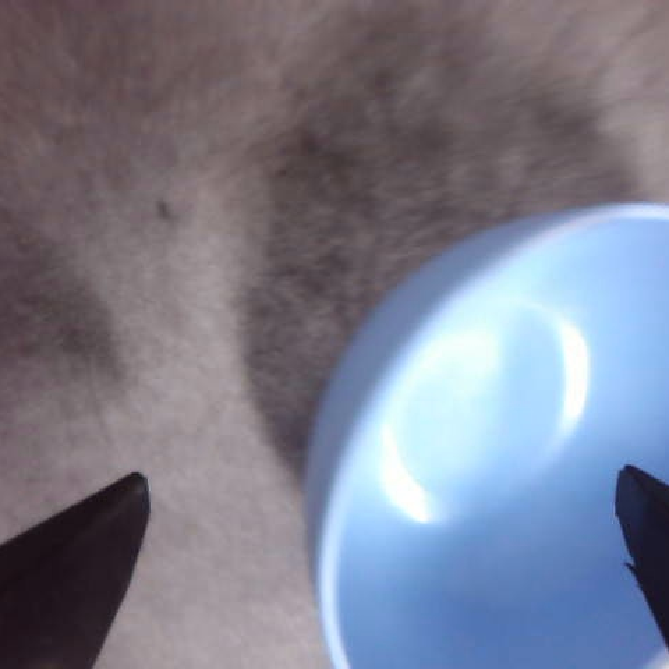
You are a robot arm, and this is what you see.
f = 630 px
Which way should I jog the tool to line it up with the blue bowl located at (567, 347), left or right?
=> Right.
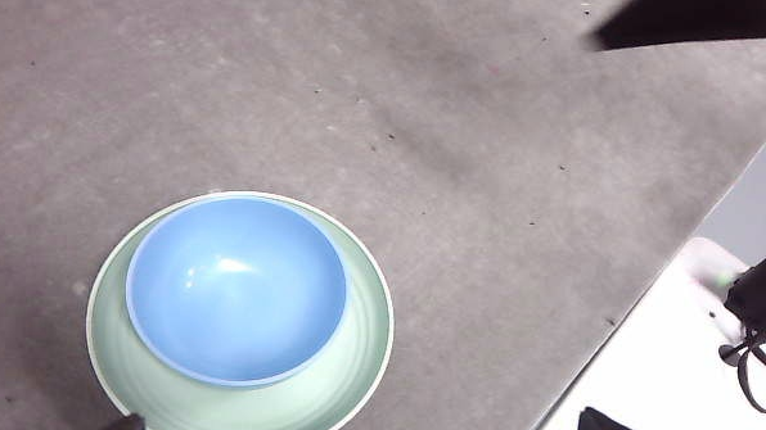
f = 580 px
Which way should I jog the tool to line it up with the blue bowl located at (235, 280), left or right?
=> Left.
